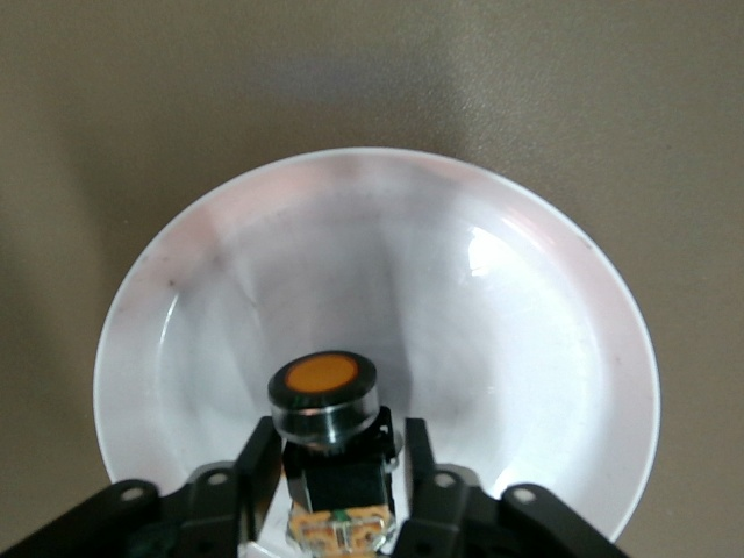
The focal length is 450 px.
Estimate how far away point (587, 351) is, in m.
0.147
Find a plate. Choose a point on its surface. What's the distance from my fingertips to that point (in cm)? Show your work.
Where the fingertips would meet: pixel (345, 444), depth ≈ 16.4 cm
Plate: pixel (412, 260), depth ≈ 14.5 cm
Forward = object depth − fingertip depth = 14.5 − 16.4 = -1.9 cm
Right of the fingertips ≈ 2.3 cm
Down from the fingertips ≈ -6.6 cm
Total distance = √(forward² + right² + down²) = √((-1.9)² + 2.3² + (-6.6)²) = 7.2 cm
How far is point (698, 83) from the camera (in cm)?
13.5
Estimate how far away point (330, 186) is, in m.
0.134
